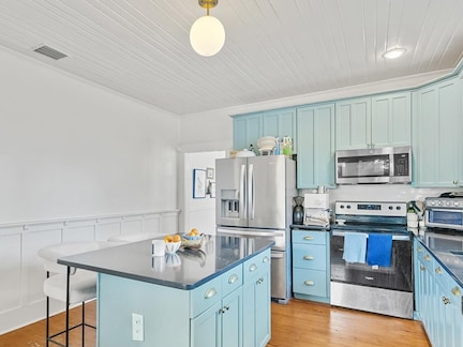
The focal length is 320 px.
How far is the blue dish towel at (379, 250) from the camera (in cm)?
328.5
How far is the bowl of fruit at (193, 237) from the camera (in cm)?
234.0
